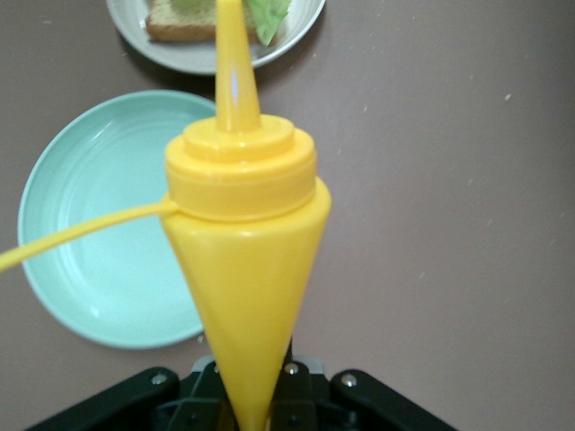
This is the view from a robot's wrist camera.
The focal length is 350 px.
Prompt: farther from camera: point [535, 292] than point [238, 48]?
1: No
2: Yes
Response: 2

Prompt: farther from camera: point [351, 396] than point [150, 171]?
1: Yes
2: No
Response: 2

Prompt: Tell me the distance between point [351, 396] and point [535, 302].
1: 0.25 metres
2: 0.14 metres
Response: 1

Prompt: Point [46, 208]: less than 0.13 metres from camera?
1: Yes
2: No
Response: 2

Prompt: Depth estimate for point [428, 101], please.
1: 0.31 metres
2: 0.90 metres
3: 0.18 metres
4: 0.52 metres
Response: 1

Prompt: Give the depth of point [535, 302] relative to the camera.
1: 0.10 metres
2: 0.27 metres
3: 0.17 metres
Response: 2

